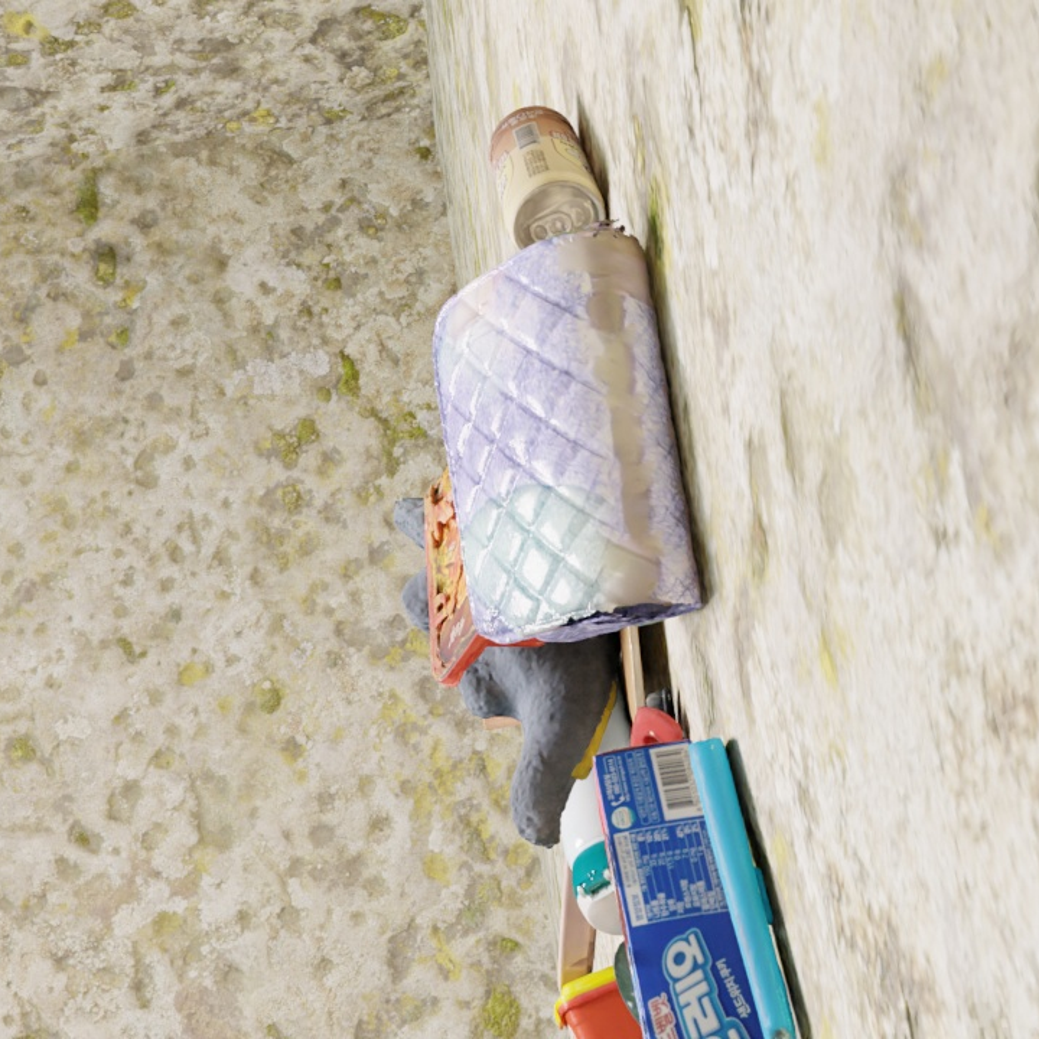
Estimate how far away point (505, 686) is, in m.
0.90
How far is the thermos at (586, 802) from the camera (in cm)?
93.2
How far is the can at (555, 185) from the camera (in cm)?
80.5
